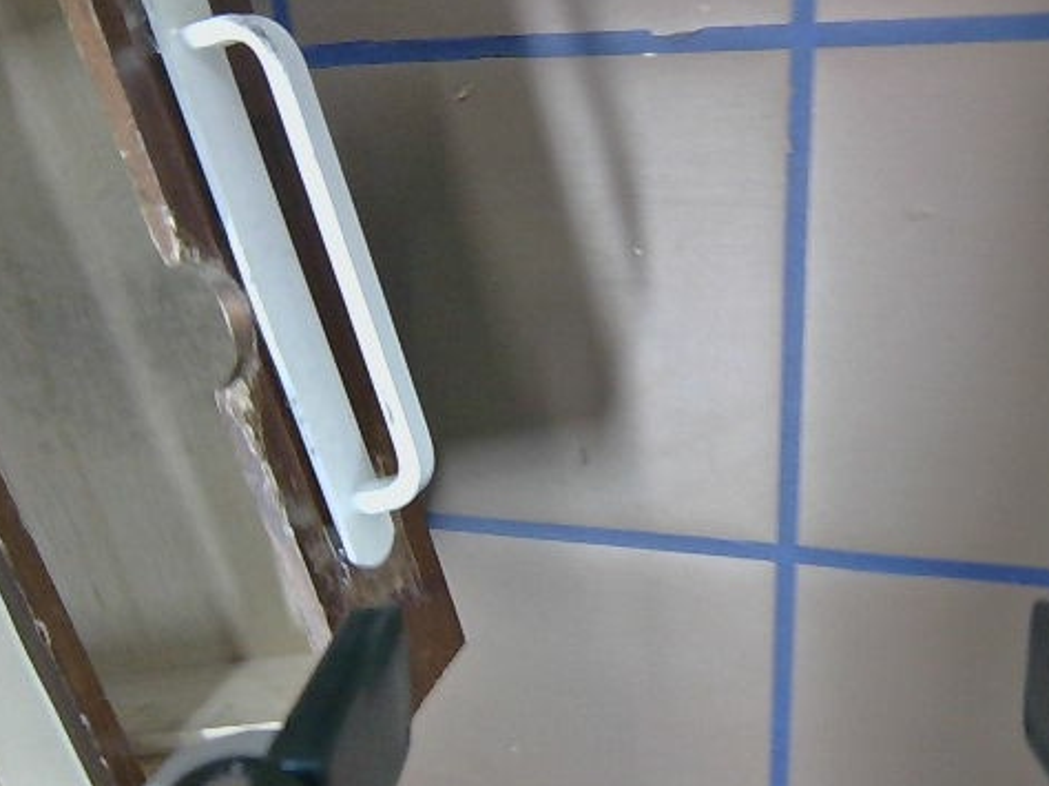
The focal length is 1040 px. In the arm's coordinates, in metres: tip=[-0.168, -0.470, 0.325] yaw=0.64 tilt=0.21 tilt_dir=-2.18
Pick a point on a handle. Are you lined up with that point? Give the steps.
Handle: pixel (302, 273)
Going straight down, the gripper lands at: (823, 277)
Error right in the image ≈ -0.149 m
Error up in the image ≈ 0.027 m
Image right, in the arm's axes = (cos(yaw), sin(yaw)) = (cos(0.64), sin(0.64)) = (0.802, 0.597)
Image up, in the arm's axes = (-sin(yaw), cos(yaw)) = (-0.597, 0.802)
Move = error right * image right + error up * image up = -0.149 * (0.802, 0.597) + 0.027 * (-0.597, 0.802) = (-0.136, -0.067) m
Target = tip + move = (-0.168, -0.470) + (-0.136, -0.067) = (-0.304, -0.537) m
Length of the move = sqrt((-0.136)^2 + (-0.067)^2) = 0.152 m
Lined up (within 0.02 m)? 0.152 >= 0.02, so no
